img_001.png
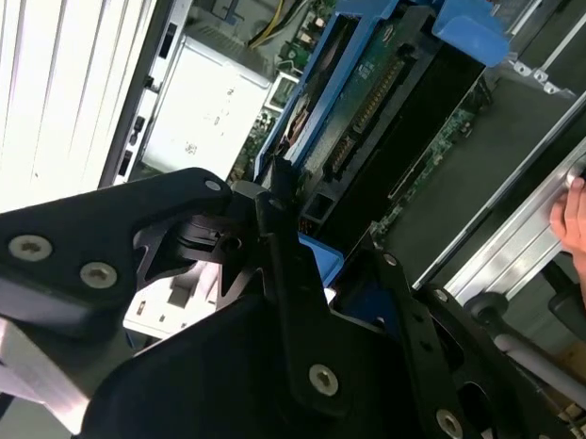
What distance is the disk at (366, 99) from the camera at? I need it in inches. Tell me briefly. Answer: Roughly 4.3 in.
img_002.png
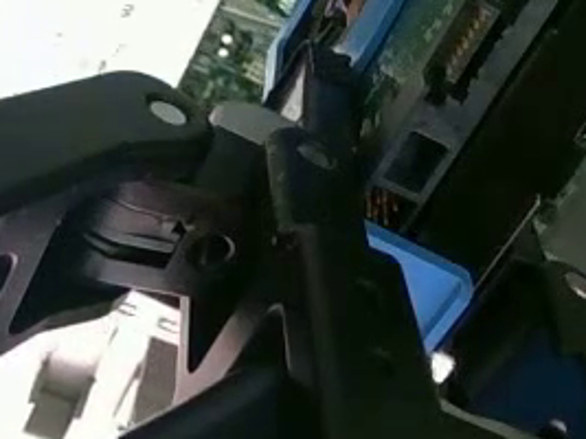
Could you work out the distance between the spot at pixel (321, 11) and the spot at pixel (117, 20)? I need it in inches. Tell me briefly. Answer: Estimated: 6.5 in.
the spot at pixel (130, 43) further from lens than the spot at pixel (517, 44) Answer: yes
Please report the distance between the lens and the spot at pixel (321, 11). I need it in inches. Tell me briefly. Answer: Approximately 7.5 in.
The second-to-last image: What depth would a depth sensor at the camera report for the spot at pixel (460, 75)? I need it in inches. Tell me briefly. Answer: 4.0 in, roughly.
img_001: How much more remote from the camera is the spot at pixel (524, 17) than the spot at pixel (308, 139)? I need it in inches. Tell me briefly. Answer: It's 6.3 in deeper.
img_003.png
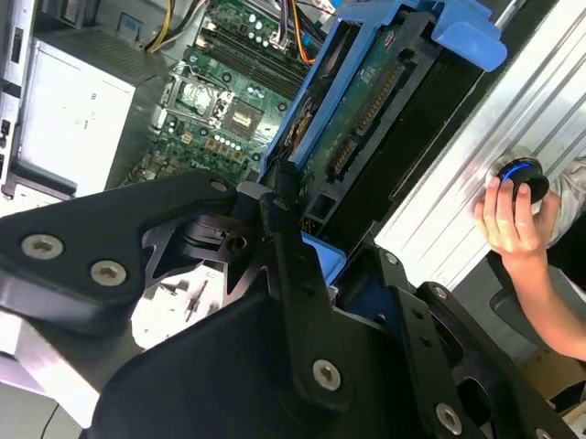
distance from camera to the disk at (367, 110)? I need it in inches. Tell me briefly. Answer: 4.4 in, roughly.
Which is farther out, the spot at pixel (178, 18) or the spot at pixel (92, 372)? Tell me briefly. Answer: The spot at pixel (178, 18) is further away.
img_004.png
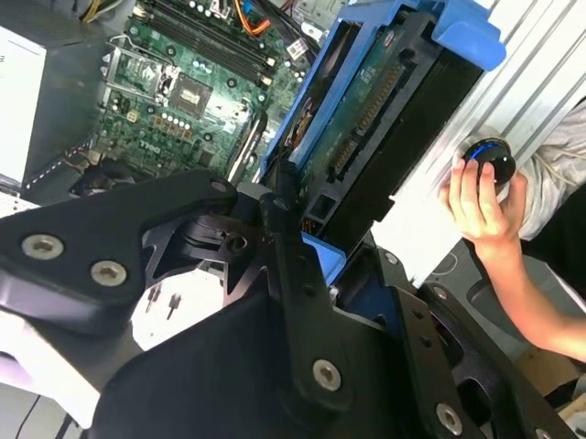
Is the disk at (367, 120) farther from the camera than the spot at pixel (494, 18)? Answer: no
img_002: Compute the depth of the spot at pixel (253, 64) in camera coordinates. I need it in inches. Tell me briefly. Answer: I'd say 19.0 in.
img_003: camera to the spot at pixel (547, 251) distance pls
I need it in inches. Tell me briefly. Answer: It's roughly 34.7 in from the lens.
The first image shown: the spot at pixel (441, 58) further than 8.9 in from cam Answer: no
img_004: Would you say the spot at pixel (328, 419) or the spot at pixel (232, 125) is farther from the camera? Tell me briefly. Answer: I think the spot at pixel (232, 125).
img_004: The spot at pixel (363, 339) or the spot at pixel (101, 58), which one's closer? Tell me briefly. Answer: Pretty sure it's the spot at pixel (363, 339).
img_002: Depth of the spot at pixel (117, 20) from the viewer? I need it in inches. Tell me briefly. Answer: Roughly 13.1 in from the viewpoint.
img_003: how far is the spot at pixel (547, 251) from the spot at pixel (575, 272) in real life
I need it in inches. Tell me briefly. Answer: Looks like 3.1 in.
